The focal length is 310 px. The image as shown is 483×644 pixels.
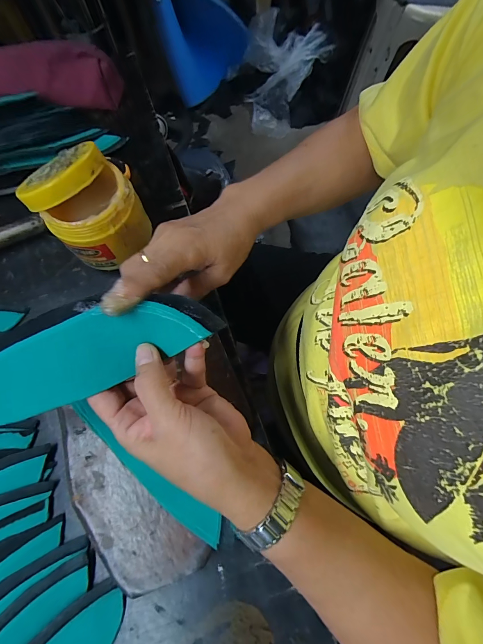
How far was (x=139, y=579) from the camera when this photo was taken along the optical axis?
0.832 ft

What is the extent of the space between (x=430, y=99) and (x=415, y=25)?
2.944ft

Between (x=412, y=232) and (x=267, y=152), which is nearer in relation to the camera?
(x=412, y=232)

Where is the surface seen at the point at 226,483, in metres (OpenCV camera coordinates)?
(-0.009, 0.099, 0.191)

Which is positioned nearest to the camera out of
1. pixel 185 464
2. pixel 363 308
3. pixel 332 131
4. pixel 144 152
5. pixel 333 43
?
pixel 185 464

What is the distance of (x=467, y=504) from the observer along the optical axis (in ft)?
0.499

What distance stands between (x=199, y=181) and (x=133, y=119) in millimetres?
550

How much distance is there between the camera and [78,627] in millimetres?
251

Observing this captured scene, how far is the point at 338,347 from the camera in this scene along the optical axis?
0.239 metres

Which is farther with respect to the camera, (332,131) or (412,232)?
(332,131)

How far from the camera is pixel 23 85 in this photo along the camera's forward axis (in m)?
0.450

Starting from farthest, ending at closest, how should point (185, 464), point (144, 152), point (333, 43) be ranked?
1. point (333, 43)
2. point (144, 152)
3. point (185, 464)

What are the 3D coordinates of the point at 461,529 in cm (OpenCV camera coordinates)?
(11.2, 10.6, 15.8)

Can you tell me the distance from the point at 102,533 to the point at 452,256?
33.4 cm

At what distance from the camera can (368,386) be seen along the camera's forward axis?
0.206 metres

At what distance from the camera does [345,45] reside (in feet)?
4.000

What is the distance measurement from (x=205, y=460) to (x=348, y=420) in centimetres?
12.4

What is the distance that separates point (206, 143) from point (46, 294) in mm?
1315

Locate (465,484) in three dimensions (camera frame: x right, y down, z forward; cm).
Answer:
(11.0, 8.0, 15.2)

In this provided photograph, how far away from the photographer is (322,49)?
126.1 cm

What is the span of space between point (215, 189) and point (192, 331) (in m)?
0.889

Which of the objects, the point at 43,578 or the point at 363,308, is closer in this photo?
the point at 363,308

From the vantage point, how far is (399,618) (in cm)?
19.8
